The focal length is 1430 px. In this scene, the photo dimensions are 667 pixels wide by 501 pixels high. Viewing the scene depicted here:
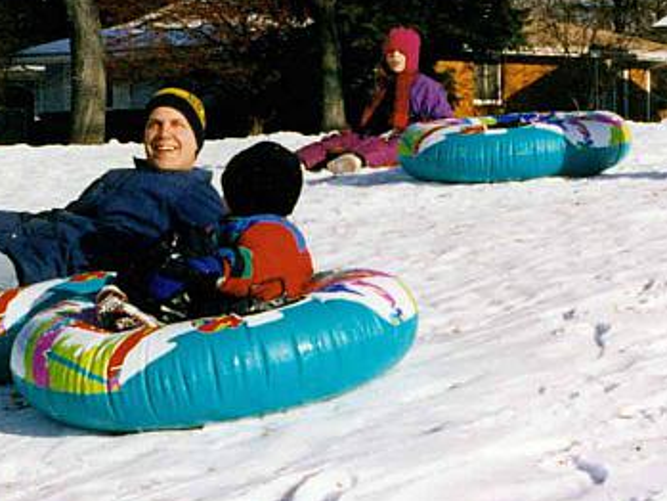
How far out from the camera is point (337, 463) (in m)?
4.14

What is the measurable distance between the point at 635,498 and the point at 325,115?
2308 centimetres

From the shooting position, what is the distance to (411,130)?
11.8 metres

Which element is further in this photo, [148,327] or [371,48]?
[371,48]

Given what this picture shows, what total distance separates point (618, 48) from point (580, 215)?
109 feet

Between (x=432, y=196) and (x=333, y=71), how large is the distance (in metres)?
16.1

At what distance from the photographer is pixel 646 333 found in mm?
5508

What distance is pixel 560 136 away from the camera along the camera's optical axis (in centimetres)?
1116

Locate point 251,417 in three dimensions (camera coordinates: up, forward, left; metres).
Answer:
(-0.56, 4.81, 0.28)

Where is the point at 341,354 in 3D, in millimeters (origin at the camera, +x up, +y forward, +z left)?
(-346, 4787, -24)

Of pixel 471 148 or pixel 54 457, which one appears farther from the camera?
pixel 471 148

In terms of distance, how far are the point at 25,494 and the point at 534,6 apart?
40219mm

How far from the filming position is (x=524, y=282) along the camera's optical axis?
6903mm

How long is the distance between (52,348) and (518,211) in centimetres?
513

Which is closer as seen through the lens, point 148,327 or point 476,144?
point 148,327

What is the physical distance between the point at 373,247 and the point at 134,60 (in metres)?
25.0

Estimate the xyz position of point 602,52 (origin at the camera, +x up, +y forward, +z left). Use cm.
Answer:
(547, 4036, -742)

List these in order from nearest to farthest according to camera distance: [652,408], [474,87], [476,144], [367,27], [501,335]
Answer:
[652,408]
[501,335]
[476,144]
[367,27]
[474,87]

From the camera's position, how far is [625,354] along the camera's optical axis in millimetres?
5195

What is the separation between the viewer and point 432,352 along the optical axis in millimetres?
5608

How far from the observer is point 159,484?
4.17 metres

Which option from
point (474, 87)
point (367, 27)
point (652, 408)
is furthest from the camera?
point (474, 87)

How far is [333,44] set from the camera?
2679 centimetres
